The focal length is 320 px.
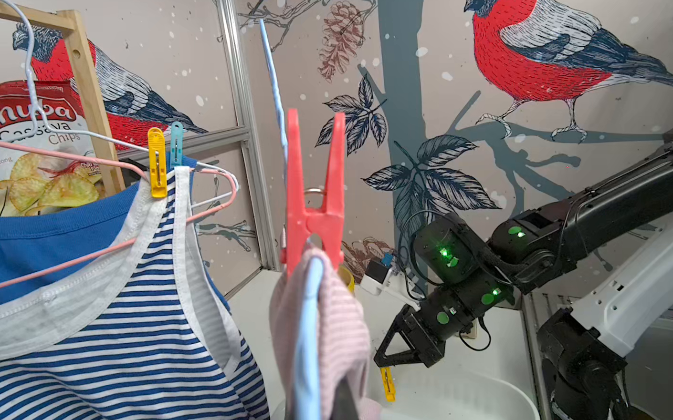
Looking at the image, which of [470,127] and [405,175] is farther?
[405,175]

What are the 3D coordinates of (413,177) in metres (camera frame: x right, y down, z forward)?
(0.190, -0.077, 0.823)

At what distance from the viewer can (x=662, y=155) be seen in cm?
41.2

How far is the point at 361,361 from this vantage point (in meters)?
0.083

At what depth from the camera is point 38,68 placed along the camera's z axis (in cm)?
50.4

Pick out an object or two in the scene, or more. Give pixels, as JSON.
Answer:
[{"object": "red plastic clothespin", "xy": [319, 225]}]

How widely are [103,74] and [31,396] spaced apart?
1.806 ft

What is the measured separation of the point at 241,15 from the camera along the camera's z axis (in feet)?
2.790

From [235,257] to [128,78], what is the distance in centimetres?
54.6

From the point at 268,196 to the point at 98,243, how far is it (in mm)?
676

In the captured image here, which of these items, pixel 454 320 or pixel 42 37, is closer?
pixel 454 320

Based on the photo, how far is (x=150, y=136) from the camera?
261mm

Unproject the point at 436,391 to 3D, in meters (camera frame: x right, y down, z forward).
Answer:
(0.165, 0.285, 0.558)

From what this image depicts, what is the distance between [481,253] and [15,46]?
2.478 feet

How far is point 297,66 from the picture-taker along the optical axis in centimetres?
83.8

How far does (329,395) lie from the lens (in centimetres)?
7.1

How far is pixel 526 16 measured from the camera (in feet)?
2.096

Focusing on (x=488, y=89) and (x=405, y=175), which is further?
(x=405, y=175)
